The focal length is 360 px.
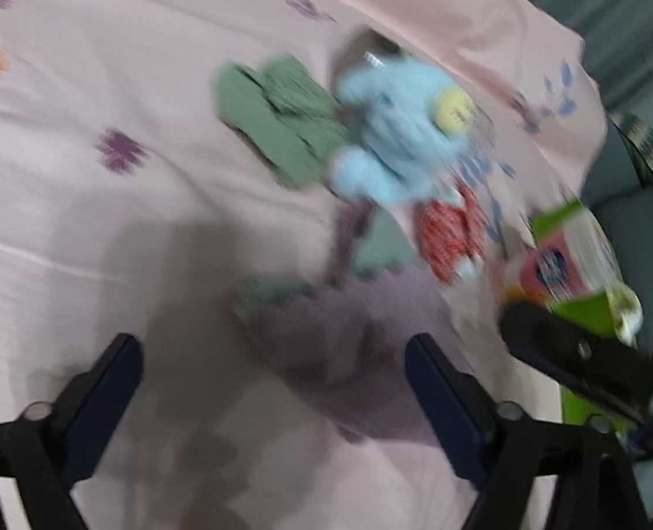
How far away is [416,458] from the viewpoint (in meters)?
0.179

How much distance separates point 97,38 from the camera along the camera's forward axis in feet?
0.527

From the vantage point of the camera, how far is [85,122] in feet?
0.468

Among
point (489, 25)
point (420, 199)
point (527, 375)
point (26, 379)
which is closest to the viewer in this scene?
point (26, 379)

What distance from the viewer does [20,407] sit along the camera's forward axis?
0.290 ft

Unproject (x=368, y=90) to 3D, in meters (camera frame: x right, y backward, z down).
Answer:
(0.027, -0.193, -0.102)

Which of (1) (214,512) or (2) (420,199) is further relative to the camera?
(2) (420,199)

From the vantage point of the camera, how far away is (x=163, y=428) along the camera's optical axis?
0.120 meters

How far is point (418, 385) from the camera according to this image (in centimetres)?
10.4

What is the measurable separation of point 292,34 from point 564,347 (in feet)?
1.026

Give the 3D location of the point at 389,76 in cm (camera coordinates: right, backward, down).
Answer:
(4.0, -18.4, -10.7)

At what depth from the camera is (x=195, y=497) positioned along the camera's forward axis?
4.51 inches

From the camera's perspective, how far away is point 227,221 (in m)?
0.172

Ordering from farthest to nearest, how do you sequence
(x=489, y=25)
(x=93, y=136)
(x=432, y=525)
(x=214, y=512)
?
(x=489, y=25) > (x=432, y=525) > (x=93, y=136) > (x=214, y=512)

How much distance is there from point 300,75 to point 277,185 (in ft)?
0.267

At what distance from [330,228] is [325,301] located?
70 millimetres

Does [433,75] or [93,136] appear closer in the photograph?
[93,136]

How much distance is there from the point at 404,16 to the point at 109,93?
1.553ft

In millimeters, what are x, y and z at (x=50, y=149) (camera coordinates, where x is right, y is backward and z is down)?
(-132, -127, -55)

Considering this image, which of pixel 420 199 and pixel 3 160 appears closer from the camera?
pixel 3 160

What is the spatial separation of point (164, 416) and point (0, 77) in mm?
205

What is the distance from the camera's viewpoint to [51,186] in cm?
12.4

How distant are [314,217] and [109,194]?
113 millimetres
